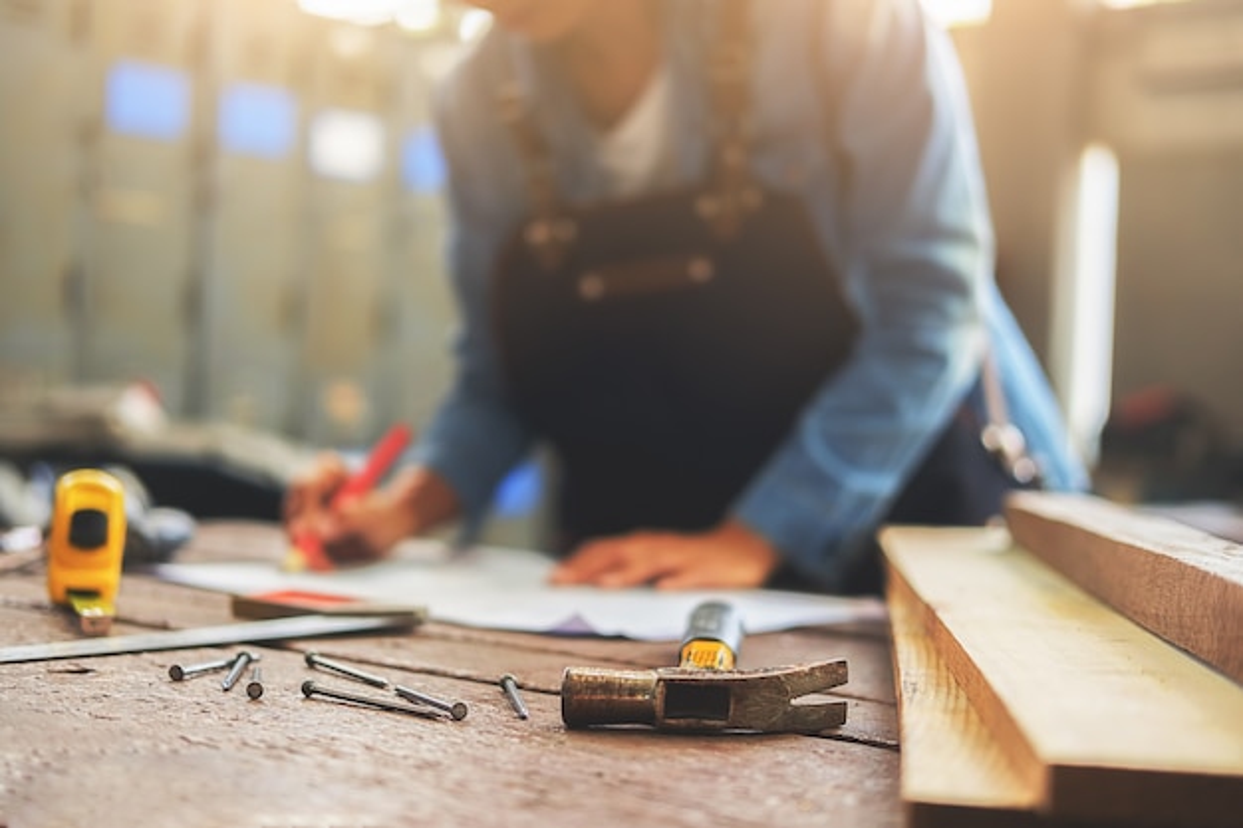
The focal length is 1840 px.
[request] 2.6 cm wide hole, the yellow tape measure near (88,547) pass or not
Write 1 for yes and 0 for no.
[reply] 0
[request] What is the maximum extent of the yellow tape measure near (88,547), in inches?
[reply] Maybe 3.5 in.
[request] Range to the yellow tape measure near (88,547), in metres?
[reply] 0.988 m or so.
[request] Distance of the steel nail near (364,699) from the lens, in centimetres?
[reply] Close to 78.4 cm.
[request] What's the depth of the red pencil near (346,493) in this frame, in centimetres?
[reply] Maybe 145.7 cm.
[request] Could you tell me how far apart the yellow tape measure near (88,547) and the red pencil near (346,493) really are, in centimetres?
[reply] Around 47.4 cm.
